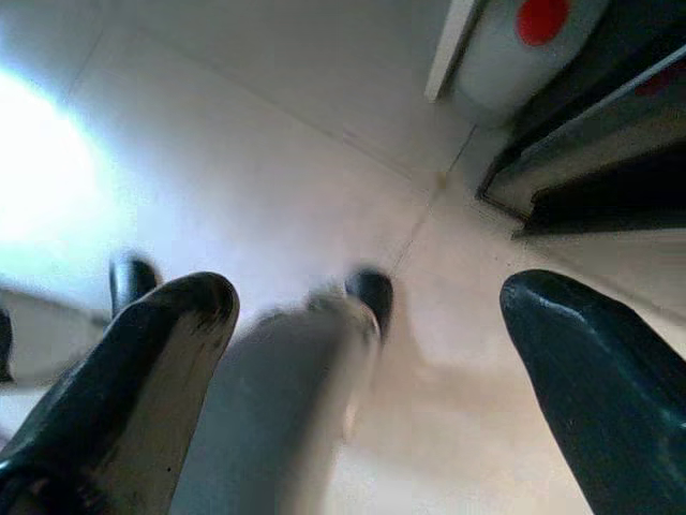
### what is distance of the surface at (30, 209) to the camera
27.3 inches.

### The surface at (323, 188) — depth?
25.1 inches.

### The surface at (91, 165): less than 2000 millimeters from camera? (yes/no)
Yes.

